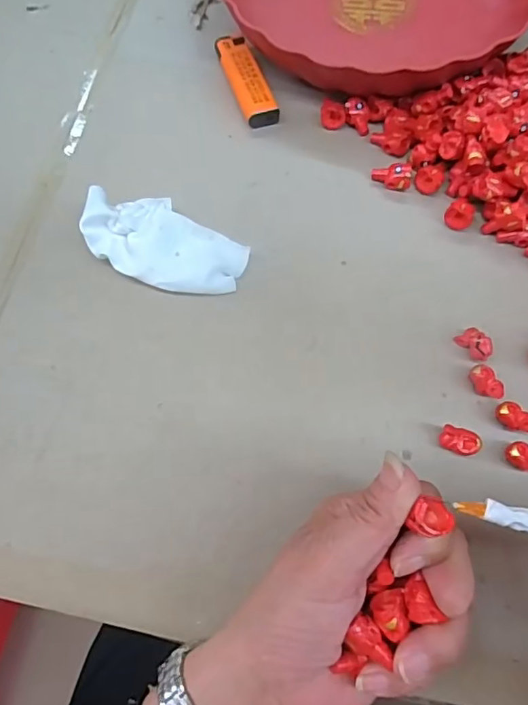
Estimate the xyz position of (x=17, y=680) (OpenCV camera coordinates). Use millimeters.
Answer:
(-433, 576, 902)

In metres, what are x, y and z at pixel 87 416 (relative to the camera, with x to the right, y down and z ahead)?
(-0.100, 0.036, 0.292)

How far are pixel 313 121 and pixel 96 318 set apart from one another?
204 mm

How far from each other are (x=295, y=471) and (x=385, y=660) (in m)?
0.101

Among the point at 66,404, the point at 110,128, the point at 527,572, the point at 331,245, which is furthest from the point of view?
the point at 110,128

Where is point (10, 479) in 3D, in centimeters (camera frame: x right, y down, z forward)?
(-14.1, 7.1, 28.5)

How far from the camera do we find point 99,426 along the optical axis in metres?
0.291

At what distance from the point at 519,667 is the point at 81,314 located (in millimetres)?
306

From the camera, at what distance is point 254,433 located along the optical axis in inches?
11.41

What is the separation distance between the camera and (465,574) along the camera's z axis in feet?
0.697

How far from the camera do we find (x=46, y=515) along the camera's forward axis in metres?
0.279

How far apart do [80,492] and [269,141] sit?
0.258 meters

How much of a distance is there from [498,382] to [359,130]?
0.646 ft

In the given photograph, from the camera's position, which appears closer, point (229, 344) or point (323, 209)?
point (229, 344)

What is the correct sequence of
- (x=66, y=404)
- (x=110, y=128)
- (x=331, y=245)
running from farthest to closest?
(x=110, y=128) > (x=331, y=245) > (x=66, y=404)

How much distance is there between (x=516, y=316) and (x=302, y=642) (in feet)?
0.730

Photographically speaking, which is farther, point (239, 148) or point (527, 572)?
point (239, 148)

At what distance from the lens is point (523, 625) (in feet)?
0.858

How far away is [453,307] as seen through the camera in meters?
0.318

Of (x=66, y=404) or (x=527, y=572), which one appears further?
(x=66, y=404)

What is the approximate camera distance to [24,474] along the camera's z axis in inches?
11.21

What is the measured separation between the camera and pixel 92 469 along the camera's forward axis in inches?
11.21

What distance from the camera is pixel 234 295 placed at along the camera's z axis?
313 millimetres
